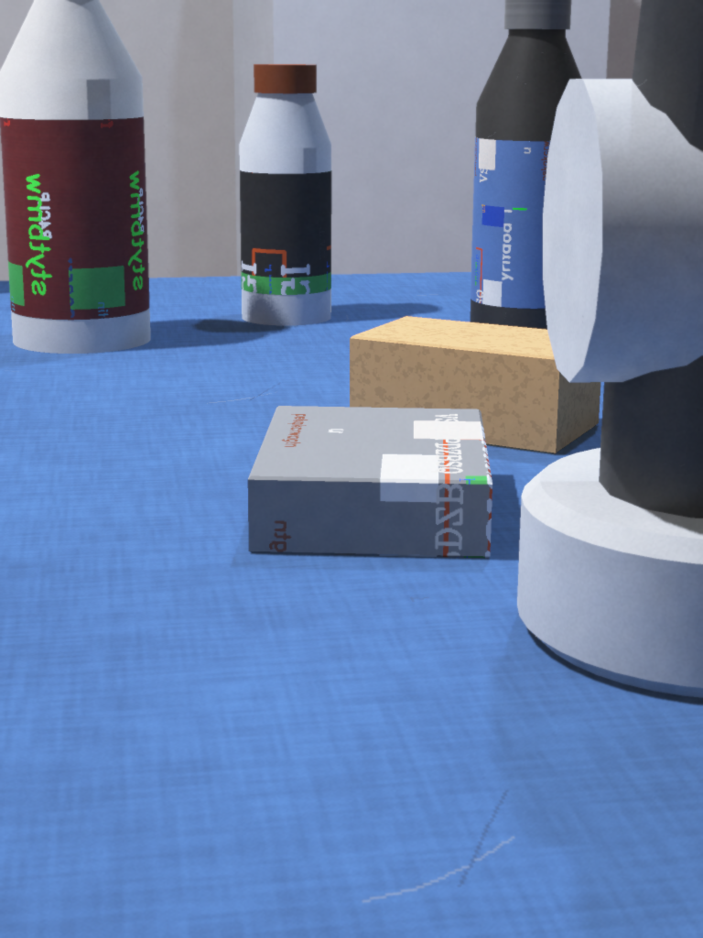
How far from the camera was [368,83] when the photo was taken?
2.095 m

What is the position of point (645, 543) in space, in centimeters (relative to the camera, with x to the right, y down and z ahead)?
(6.1, 1.5, 30.3)

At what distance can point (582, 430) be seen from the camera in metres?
0.514

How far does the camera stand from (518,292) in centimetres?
67.7

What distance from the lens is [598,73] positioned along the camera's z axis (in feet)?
7.038

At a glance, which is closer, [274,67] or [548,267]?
[548,267]

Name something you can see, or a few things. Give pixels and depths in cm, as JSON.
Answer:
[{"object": "box", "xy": [372, 483], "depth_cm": 38.7}]

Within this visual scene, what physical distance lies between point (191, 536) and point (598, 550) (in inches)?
5.46

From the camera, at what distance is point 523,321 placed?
680 mm

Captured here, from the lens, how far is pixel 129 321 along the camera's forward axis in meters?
0.655

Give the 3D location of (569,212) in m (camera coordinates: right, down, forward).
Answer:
(0.047, -0.055, 0.318)

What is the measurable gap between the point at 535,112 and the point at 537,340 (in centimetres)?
18.4

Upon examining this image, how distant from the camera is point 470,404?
0.501 m

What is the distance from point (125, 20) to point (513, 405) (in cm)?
281.4

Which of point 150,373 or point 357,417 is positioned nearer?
point 357,417

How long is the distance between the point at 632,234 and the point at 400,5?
188.6cm

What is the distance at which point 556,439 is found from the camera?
0.490 metres

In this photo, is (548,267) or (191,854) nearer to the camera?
(191,854)
